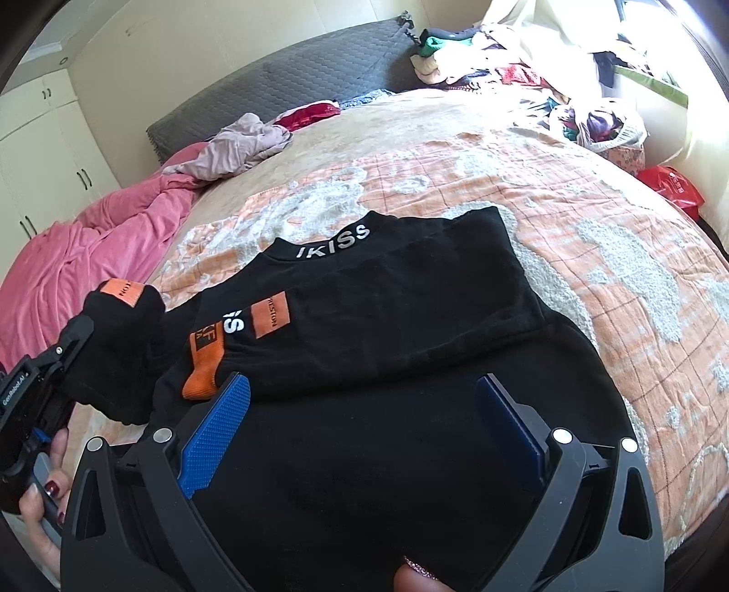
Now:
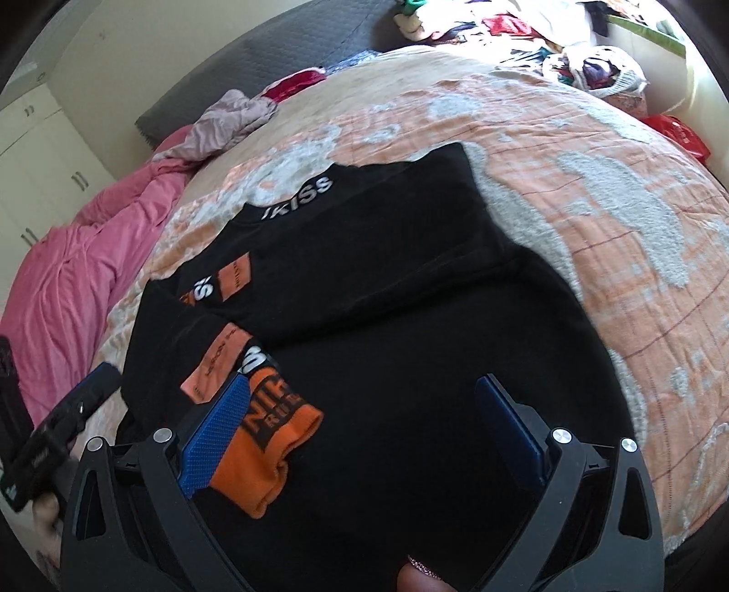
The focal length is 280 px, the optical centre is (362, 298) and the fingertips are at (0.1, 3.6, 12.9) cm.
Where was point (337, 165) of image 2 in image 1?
[375, 213]
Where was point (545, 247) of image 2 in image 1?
[571, 312]
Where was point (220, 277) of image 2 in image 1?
[252, 313]
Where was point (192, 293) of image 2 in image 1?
[221, 326]
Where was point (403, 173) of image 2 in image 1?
[444, 231]
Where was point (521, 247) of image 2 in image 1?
[554, 312]
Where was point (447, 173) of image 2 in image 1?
[489, 238]
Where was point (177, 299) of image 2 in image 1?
[201, 329]
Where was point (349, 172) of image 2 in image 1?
[388, 223]
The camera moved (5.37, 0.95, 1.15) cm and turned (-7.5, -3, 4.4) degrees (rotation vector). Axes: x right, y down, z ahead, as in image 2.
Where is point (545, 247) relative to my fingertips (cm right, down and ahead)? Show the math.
Match in image 1: (571, 312)
Lens distortion: too large to triangulate
Depth by eye ≈ 15.8 cm
Right of the camera ≈ 12.4 cm
Down from the camera ≈ -3.5 cm
Offset = (right, down, depth) - fingertips = (12.4, -3.5, 15.8) - (0.1, 3.6, 12.9) = (12.3, -7.1, 2.9) cm
Is that point where the fingertips would close? no
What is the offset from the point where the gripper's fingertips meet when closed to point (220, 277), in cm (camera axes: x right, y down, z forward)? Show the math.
Match in image 1: (252, 313)
Lens distortion: too large to triangulate
Depth by eye ≈ 27.5 cm
Right of the camera ≈ -15.4 cm
Down from the camera ≈ -2.3 cm
Offset = (right, down, depth) - fingertips = (-15.4, -2.3, 27.5) - (0.1, 3.6, 12.9) = (-15.5, -5.9, 14.6) cm
Is that point where the fingertips would close? no
